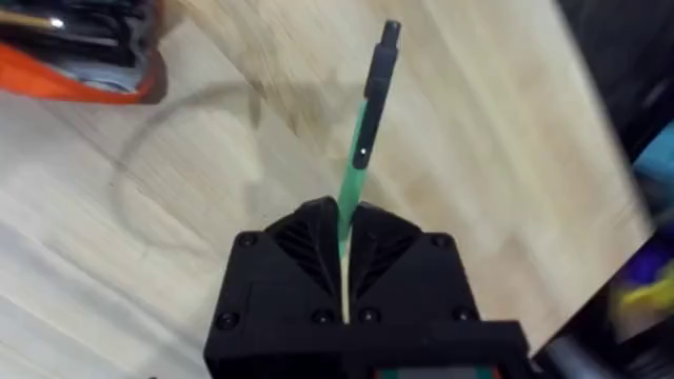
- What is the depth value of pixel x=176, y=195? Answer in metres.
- about 0.357 m
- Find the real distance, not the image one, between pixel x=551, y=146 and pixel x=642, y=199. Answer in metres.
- about 0.224 m
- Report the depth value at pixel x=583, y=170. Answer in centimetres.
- about 51.9 cm
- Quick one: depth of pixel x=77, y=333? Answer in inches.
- about 14.2 in
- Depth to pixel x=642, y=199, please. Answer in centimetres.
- about 58.3 cm
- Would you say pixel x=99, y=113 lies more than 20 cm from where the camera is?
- yes
